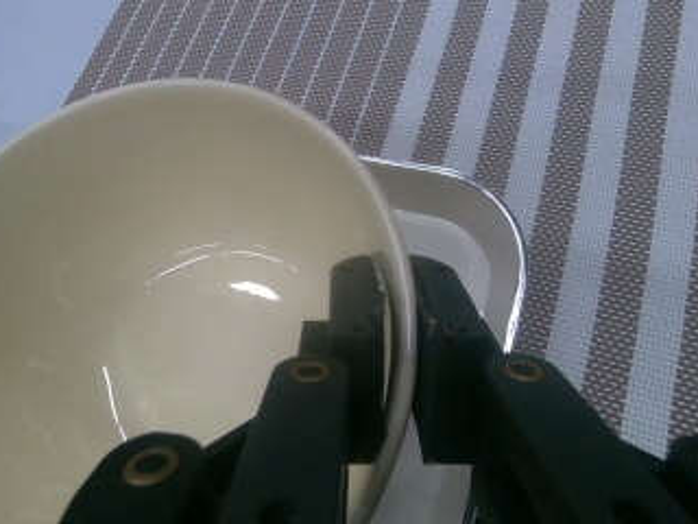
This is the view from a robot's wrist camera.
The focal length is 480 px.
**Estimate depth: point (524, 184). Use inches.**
Approx. 6.3 inches.

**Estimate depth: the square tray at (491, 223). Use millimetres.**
Approx. 146 millimetres.

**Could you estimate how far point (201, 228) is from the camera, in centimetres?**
Approx. 14.4 centimetres.

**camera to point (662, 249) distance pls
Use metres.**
Approx. 0.145 metres.

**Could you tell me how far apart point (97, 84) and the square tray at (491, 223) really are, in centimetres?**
Approx. 18.7 centimetres.

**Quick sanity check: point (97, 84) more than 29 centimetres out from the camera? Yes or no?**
No.

